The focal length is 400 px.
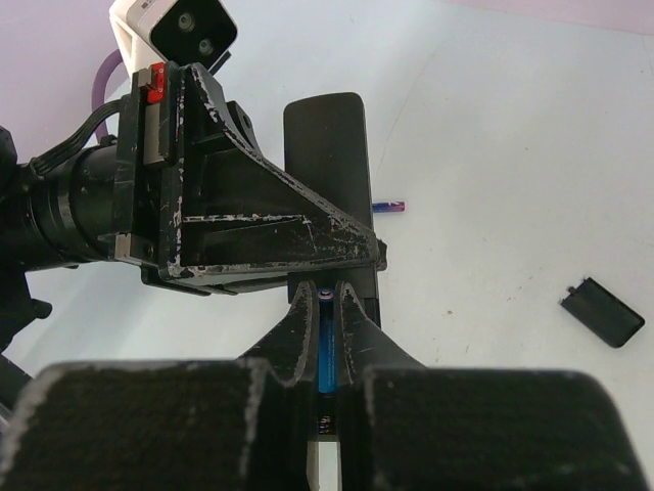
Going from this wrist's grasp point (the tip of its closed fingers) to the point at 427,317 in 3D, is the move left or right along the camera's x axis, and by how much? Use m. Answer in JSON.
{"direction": "right", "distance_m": 0.090}

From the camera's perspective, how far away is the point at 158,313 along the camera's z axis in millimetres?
410

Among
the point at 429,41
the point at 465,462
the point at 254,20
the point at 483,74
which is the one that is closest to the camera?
the point at 465,462

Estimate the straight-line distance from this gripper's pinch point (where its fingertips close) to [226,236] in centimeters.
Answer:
6.0

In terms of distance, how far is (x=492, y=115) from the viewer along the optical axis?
475 mm

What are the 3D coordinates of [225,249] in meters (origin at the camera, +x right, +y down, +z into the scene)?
(-0.048, 0.000, 0.180)

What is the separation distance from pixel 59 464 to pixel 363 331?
0.240 feet

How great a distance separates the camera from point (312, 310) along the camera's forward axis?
0.11m

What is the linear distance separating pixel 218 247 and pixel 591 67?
20.88 inches

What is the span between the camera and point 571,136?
44.4 cm

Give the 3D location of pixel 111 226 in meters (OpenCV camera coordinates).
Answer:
(-0.096, -0.009, 0.173)

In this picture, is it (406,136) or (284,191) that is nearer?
(284,191)

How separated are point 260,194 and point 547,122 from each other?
414 millimetres

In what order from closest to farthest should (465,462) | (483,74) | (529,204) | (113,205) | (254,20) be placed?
1. (465,462)
2. (113,205)
3. (529,204)
4. (483,74)
5. (254,20)

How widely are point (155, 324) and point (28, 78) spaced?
41.5 centimetres

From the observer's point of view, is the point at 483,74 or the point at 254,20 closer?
the point at 483,74

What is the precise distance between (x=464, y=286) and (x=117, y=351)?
13.72 inches

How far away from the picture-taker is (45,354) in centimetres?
40.9

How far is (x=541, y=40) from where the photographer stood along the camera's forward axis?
52.1 cm

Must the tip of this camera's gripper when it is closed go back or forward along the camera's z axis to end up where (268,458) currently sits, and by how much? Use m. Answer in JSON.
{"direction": "back", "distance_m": 0.108}

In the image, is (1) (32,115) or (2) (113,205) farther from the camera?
(1) (32,115)

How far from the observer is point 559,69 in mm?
493

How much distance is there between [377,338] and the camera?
0.09 m

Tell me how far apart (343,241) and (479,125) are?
374 mm

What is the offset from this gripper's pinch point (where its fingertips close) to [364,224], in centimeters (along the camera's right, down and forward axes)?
(1.6, -2.7, 2.7)

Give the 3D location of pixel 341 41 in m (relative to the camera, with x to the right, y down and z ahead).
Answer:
(0.015, -0.302, 0.580)

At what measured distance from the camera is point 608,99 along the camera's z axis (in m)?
0.46
